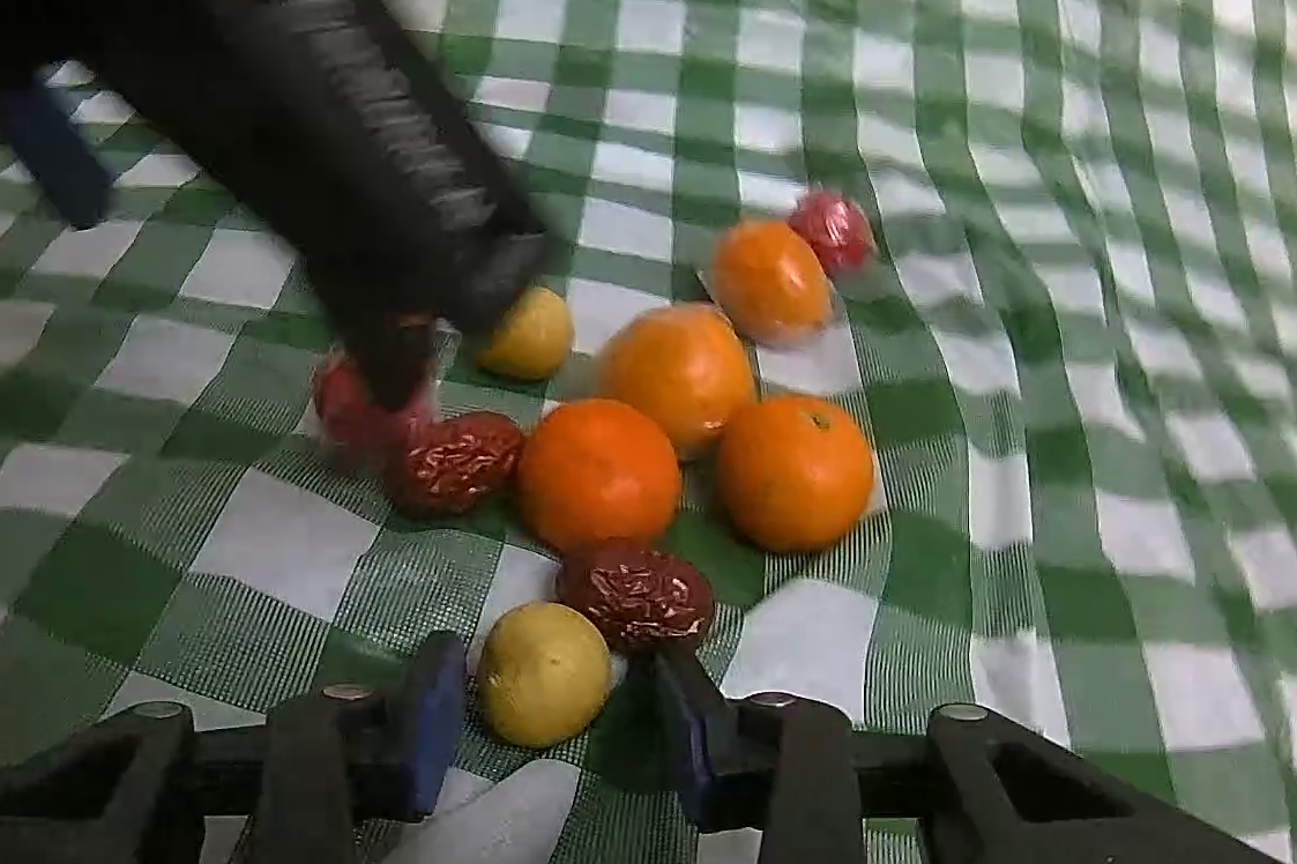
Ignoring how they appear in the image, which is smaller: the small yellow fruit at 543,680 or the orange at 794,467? small yellow fruit
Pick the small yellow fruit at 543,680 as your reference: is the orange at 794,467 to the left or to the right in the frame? right
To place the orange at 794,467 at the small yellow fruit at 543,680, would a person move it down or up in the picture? down
